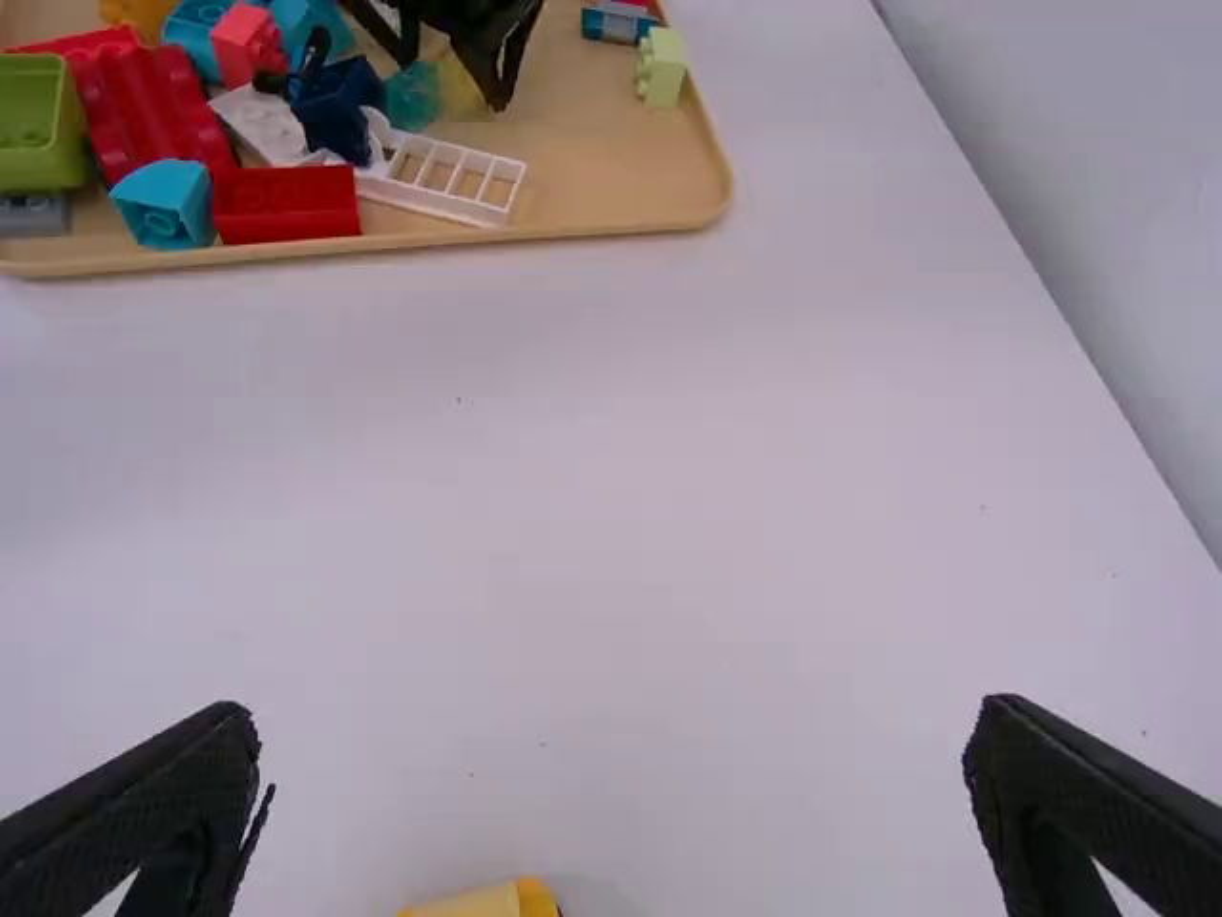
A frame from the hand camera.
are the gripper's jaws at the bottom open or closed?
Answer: they're wide open.
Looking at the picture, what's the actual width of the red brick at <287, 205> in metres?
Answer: 0.035
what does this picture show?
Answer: a mostly bare white surface with a tan tray of colorful toy building blocks at the top, dark gripper fingers at the lower corners and part of a yellow object at the bottom edge.
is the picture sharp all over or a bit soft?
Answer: a bit soft
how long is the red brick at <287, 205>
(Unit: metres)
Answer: 0.064
